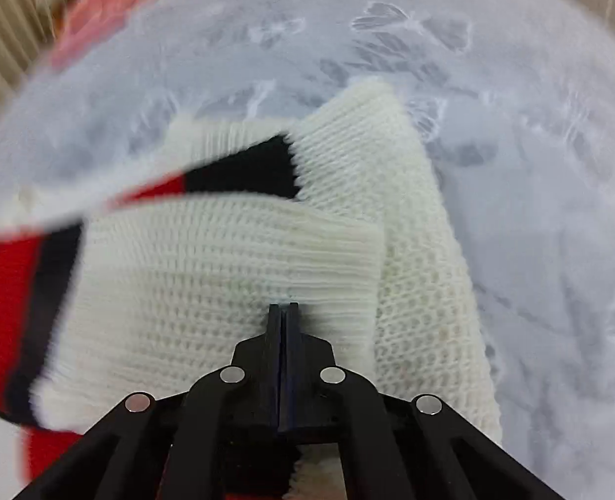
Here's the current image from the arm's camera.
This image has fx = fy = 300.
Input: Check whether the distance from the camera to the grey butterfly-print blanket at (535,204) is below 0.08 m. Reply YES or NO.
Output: NO.
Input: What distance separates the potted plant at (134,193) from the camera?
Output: I'd need a view that shows the potted plant, and this one doesn't.
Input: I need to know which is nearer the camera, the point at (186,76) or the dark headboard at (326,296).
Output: This image doesn't seem to have a dark headboard in it.
